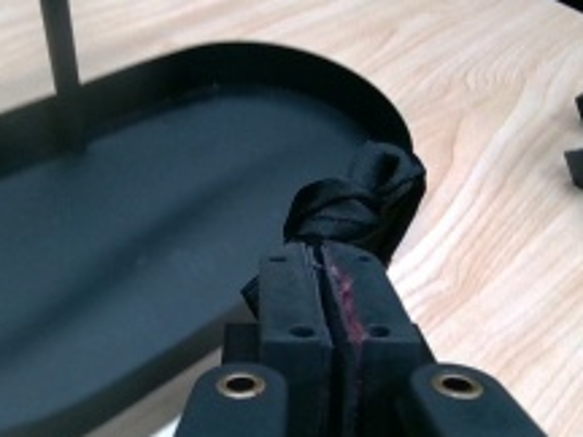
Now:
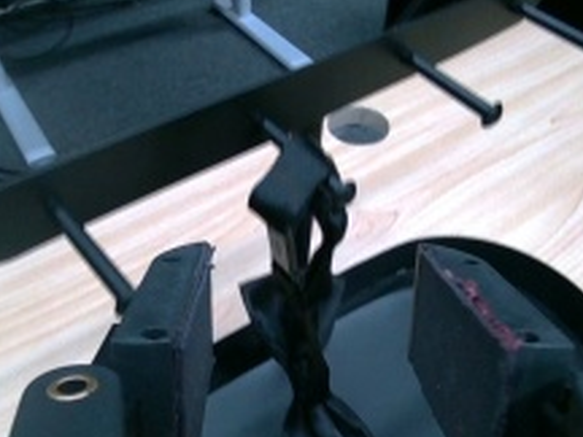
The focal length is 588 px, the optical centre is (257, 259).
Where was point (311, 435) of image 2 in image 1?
moved
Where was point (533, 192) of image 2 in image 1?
[343, 32]
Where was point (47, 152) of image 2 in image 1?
out of view
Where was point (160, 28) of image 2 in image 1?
out of view
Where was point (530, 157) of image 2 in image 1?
[343, 7]
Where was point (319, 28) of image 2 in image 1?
out of view
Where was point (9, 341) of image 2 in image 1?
out of view
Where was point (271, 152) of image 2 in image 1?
out of view
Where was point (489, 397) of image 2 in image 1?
on the gripper
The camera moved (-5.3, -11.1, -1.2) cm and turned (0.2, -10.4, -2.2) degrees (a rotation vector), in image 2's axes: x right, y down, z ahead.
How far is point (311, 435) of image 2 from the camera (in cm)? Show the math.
Same point in image 1: it moved, so can't triangulate
Depth by eye ≈ 24.9 cm
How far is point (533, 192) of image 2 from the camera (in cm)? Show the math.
Same point in image 1: (343, 32)
Lens distortion: small
Without the rotation = (343, 32) rotated by (-0.2, 10.4, 2.2) degrees = (465, 30)
Shift in y = 30 - 192 = -162 px
Pixels from centre = 30 - 259 = -229 px
Depth = (focal length * move down - pixels from centre * move ahead) / shift = (588 * (-11.1) - (-229) * (-1.2)) / (-162) = (-6526.8 - 274.8) / (-162) = -6801.6 / (-162) = 42.0 cm
